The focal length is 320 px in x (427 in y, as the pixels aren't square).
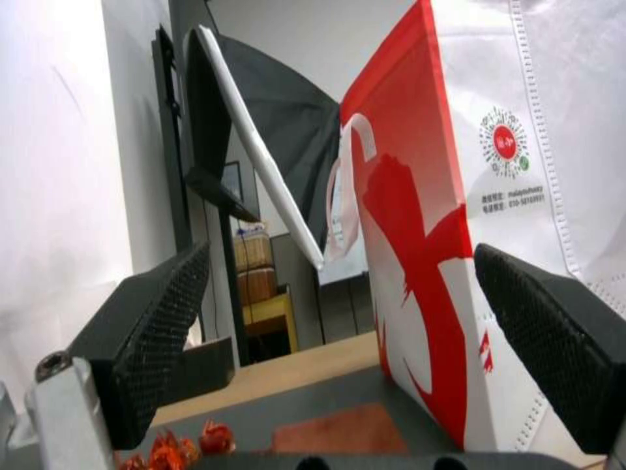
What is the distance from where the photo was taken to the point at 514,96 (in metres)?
0.274

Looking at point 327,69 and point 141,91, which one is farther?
point 327,69

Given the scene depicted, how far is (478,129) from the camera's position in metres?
0.263

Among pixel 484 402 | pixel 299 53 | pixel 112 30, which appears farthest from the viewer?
pixel 299 53

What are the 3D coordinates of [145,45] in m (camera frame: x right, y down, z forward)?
(-0.591, -0.499, 1.094)

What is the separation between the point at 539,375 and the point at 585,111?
0.911 feet

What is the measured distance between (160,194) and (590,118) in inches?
43.39

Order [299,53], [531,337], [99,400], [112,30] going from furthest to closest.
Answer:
[299,53], [112,30], [531,337], [99,400]

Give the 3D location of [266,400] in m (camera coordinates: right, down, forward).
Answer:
(-0.091, 0.234, 0.600)

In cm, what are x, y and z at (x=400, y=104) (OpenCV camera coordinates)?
(8.1, -9.3, 29.6)

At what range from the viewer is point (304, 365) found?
2.511 ft

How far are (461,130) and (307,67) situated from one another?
3.205 meters

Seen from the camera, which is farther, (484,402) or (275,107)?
(275,107)

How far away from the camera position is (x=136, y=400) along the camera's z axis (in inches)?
2.93

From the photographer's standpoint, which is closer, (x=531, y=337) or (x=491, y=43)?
(x=531, y=337)

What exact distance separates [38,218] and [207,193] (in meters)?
0.456

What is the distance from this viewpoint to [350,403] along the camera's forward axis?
19.20 inches

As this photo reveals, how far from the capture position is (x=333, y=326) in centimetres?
346.9

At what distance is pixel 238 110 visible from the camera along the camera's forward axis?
3.229 ft

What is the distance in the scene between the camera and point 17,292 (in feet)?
2.819

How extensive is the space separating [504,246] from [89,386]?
11.32 inches

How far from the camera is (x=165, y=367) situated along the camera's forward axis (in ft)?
0.287

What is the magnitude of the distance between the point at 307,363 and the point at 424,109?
0.613 m
